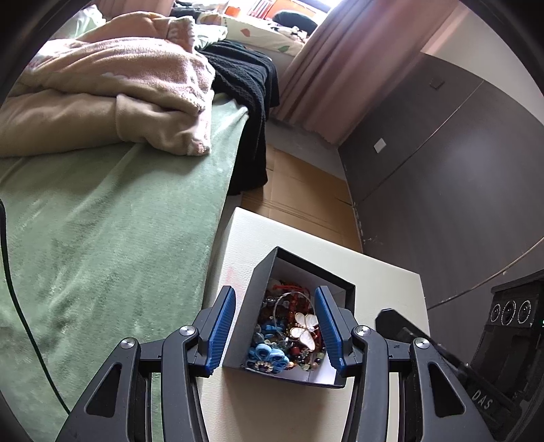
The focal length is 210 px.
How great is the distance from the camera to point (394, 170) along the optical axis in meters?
0.941

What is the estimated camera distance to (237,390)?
153mm

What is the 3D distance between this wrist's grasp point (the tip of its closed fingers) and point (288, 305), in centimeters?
7.0

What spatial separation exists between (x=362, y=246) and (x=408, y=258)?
31.3cm

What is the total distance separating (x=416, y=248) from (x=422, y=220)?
12.3 centimetres

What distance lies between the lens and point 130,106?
182 millimetres

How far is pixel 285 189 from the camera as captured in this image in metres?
1.002

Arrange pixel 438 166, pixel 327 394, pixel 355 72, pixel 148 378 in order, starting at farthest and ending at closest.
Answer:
pixel 355 72 > pixel 438 166 > pixel 327 394 > pixel 148 378

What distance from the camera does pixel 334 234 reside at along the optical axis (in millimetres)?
992

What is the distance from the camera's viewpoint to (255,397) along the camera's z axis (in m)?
0.155

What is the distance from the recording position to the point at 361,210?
1.127m

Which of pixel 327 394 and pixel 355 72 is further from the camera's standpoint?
pixel 355 72

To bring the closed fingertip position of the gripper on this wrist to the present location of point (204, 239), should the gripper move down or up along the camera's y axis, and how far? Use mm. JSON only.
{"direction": "up", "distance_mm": 32}

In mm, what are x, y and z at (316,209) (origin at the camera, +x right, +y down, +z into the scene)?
(213, -135, 1027)

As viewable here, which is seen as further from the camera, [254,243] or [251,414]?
[254,243]

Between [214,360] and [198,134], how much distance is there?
0.290 meters

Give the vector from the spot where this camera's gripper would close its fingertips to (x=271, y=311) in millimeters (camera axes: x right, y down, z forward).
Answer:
(-2, 35, 55)

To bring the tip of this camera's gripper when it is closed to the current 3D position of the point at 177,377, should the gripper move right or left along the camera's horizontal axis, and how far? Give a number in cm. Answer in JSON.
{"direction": "left", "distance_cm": 3.0}

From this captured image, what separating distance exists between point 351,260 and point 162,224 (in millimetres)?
269

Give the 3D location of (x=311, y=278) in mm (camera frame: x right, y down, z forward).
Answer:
(38, 43, 210)

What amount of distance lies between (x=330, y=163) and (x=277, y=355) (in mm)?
1419

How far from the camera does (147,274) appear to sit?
17.2 centimetres

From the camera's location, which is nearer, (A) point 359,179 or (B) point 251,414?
(B) point 251,414

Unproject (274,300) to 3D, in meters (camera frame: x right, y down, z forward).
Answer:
(0.001, 0.058, 0.185)

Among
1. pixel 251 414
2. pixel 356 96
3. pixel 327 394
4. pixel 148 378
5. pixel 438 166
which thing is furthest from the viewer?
pixel 356 96

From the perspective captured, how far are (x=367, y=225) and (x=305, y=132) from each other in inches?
32.98

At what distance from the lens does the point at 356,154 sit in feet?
4.248
